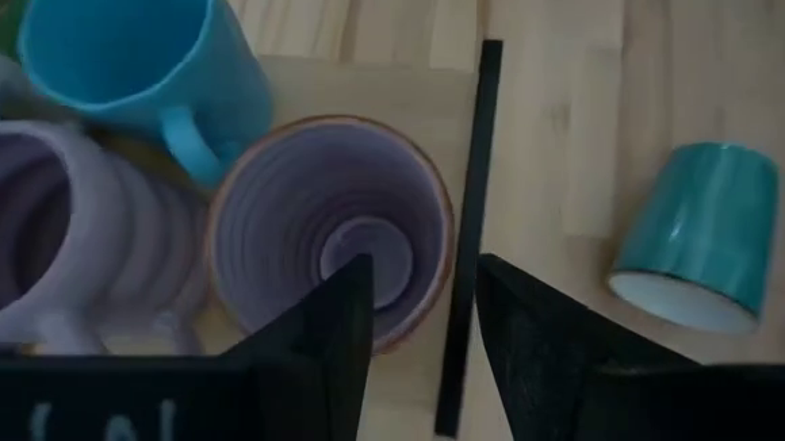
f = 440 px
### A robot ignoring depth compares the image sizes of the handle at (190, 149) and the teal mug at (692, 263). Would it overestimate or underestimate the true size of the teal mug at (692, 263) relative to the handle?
underestimate

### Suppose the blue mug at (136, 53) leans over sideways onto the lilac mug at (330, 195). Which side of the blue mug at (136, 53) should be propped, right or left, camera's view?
right

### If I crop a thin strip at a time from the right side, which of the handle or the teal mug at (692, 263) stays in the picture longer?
the handle

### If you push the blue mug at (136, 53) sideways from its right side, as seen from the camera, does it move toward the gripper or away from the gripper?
away from the gripper

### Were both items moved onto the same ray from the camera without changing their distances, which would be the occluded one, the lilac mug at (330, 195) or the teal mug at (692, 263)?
the teal mug

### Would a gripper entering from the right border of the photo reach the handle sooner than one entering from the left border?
no

